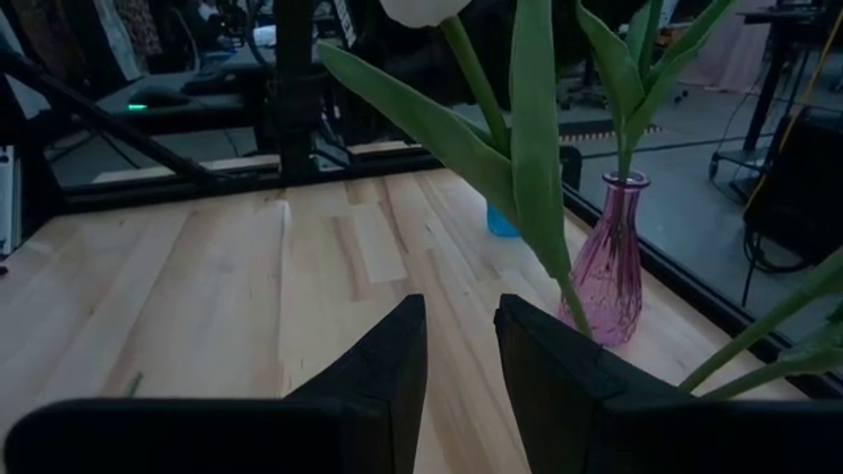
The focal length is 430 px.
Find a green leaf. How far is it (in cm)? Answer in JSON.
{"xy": [431, 124], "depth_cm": 11.2}
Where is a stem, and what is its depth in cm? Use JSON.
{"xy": [488, 103], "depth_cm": 11.7}
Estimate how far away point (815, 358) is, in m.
0.111
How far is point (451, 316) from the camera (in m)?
0.405
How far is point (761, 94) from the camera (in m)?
2.803
